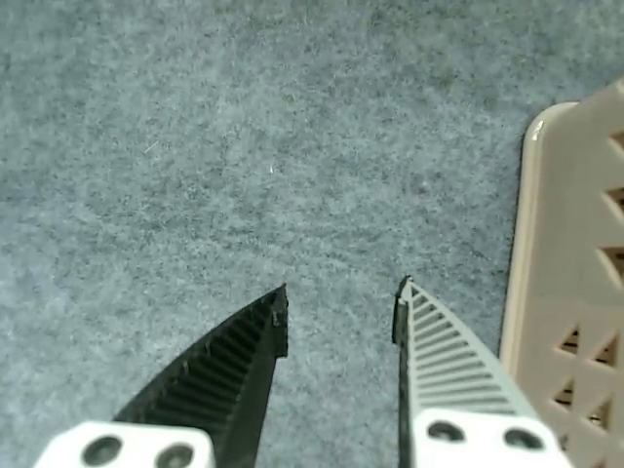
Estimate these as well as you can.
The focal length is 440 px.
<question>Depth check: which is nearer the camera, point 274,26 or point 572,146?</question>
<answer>Point 572,146.</answer>
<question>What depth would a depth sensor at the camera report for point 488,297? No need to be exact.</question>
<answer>157 mm.</answer>
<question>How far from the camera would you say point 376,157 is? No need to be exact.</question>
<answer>158 mm.</answer>
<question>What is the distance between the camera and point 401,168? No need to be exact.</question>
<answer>159 mm.</answer>
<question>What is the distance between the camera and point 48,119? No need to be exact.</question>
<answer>156 mm.</answer>
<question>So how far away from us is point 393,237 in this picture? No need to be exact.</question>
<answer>157 mm.</answer>
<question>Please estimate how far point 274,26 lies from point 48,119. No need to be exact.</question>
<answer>87 mm.</answer>
